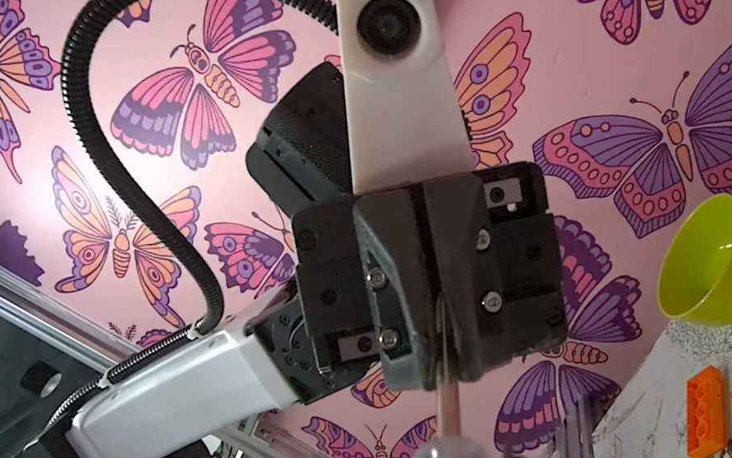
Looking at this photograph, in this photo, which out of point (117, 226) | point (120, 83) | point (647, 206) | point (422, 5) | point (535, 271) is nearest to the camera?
point (422, 5)

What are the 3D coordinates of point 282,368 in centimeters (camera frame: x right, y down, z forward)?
(-4.4, 7.3, 33.7)

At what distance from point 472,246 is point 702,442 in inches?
14.24

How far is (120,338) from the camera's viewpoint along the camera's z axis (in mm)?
880

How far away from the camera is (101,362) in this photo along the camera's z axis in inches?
33.93

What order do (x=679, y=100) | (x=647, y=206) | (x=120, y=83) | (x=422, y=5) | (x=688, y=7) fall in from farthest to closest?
(x=120, y=83), (x=647, y=206), (x=679, y=100), (x=688, y=7), (x=422, y=5)

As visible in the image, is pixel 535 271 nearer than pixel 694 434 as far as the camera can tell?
Yes

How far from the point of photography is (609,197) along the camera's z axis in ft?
1.930

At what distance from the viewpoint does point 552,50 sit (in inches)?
21.75

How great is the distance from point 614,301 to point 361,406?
0.371m

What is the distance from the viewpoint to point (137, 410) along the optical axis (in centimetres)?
39.7

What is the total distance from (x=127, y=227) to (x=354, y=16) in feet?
2.301

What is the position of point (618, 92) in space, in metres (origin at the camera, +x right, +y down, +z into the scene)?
(0.270, -0.137, 0.547)

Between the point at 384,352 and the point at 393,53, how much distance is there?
9.6 cm

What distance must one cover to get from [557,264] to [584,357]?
514 mm

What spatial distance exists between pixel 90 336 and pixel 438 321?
0.843 metres

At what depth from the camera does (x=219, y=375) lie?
14.25 inches

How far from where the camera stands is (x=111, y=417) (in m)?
0.406

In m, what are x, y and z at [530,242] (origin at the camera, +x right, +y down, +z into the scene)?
(0.066, 0.005, 0.212)

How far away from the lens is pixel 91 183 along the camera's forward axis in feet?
2.631

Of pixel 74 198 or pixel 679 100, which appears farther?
pixel 74 198

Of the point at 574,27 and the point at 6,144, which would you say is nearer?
the point at 574,27

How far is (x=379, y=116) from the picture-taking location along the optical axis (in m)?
0.195
